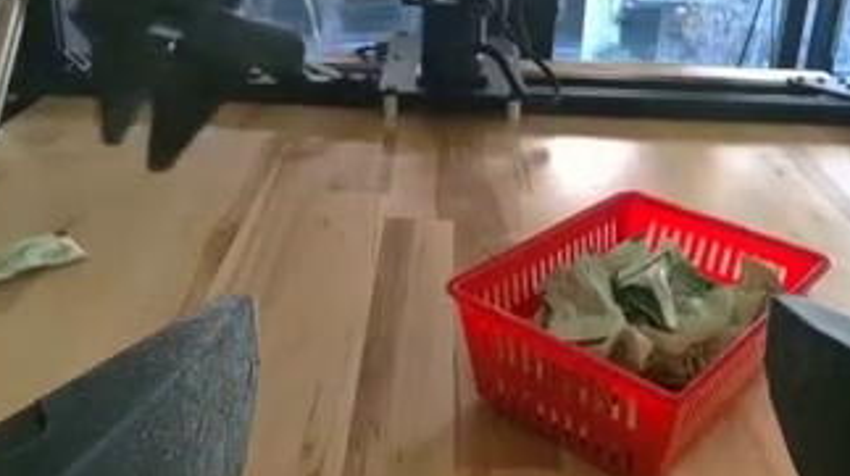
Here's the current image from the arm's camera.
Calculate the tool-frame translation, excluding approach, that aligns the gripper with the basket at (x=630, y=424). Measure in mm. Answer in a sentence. To center the basket at (x=630, y=424) on the tool axis, the gripper moves 58 millimeters to the right and 139 millimeters down.
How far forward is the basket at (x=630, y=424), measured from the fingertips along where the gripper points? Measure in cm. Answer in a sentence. Ignoring sideways offset, the basket at (x=630, y=424) is ahead of the fingertips along the approach axis by 17 centimeters.
